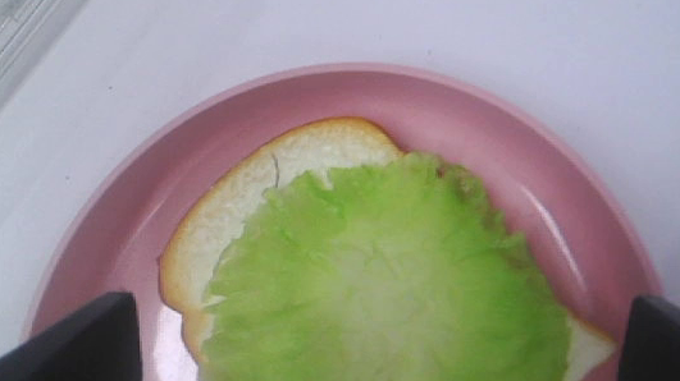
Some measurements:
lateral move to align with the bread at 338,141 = left by 13 mm
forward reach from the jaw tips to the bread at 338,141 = 114 mm
